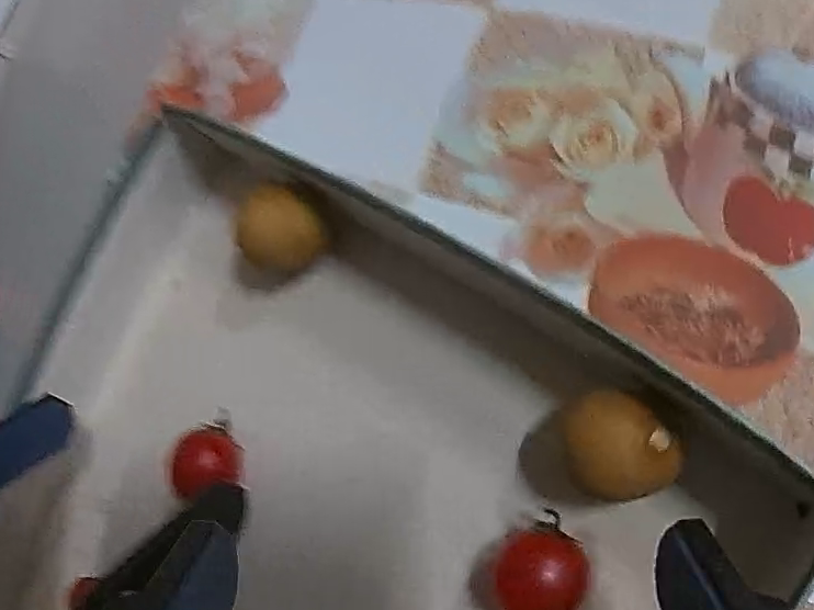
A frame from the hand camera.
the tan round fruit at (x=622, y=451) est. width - 0.023m
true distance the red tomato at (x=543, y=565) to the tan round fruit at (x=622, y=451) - 0.031m
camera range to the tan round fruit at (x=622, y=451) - 0.134m
